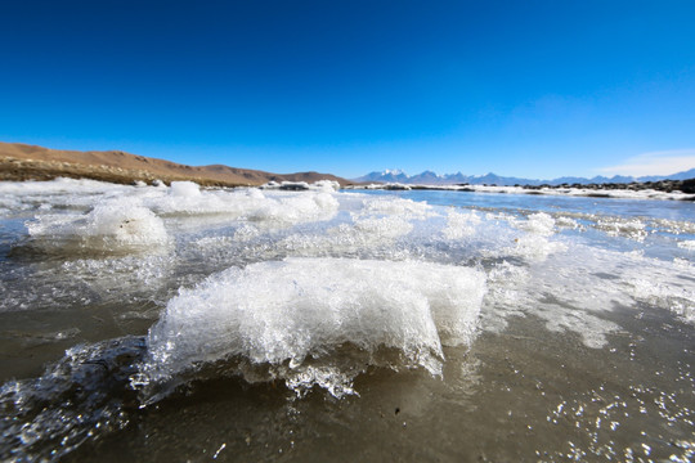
Lengthwise, the ice chunk at (317, 318) comes in at around 38.0 cm.
The range from the camera to the ice chunk at (317, 318) is 40.4 cm.
